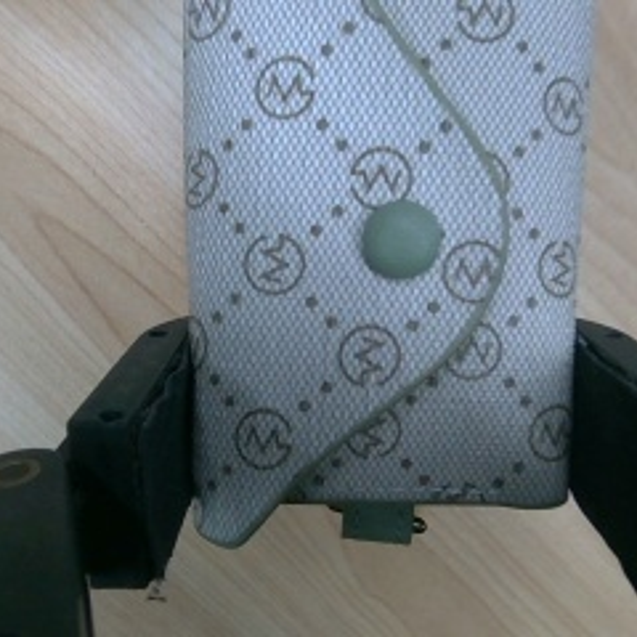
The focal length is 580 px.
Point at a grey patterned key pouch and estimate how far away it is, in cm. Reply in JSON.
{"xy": [386, 112], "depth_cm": 7.7}
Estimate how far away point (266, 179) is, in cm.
7.8
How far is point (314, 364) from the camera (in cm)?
8.1
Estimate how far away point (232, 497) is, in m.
0.086
